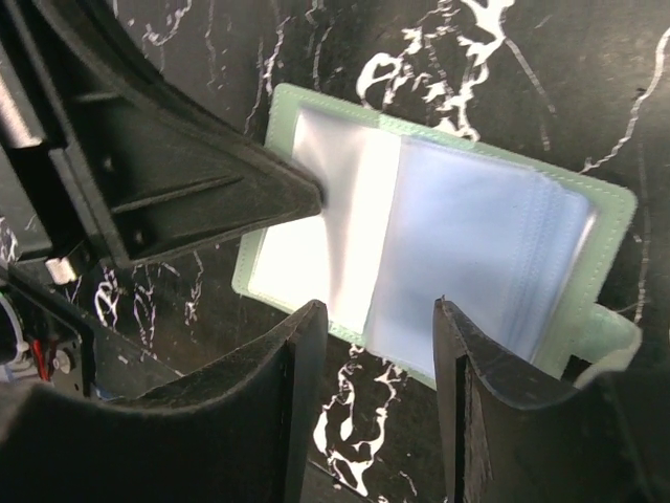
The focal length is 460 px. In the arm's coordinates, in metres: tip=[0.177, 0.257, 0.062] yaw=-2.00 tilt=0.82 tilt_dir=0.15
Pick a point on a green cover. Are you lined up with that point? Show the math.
Green cover: at (593, 334)
Where the gripper would land if lowered vertically: (427, 283)
Error right in the picture ~ 0.061 m
Error up in the picture ~ -0.012 m
Picture right, in the arm's axes = (cos(yaw), sin(yaw)) = (cos(-2.00), sin(-2.00)) = (-0.416, -0.909)
Picture up, in the arm's axes = (-sin(yaw), cos(yaw)) = (0.909, -0.416)
Move = error right * picture right + error up * picture up = 0.061 * (-0.416, -0.909) + (-0.012) * (0.909, -0.416) = (-0.036, -0.050) m
New position = tip + move = (0.177, 0.257) + (-0.036, -0.050) = (0.141, 0.207) m
Distance to move = sqrt((-0.036)**2 + (-0.050)**2) = 0.062 m
Lined up (within 0.02 m)? 0.062 >= 0.02, so no
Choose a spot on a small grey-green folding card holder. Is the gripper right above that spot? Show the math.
Small grey-green folding card holder: at (460, 220)
Where the gripper would land if lowered vertically: (427, 283)
Error right in the picture ~ 0.013 m
Error up in the picture ~ 0.026 m
Picture right, in the arm's axes = (cos(yaw), sin(yaw)) = (cos(-2.00), sin(-2.00)) = (-0.416, -0.909)
Picture up, in the arm's axes = (-sin(yaw), cos(yaw)) = (0.909, -0.416)
Move = error right * picture right + error up * picture up = 0.013 * (-0.416, -0.909) + 0.026 * (0.909, -0.416) = (0.018, -0.023) m
New position = tip + move = (0.177, 0.257) + (0.018, -0.023) = (0.195, 0.234) m
Distance to move = sqrt(0.018**2 + (-0.023)**2) = 0.029 m
Lined up (within 0.02 m)? 0.029 >= 0.02, so no
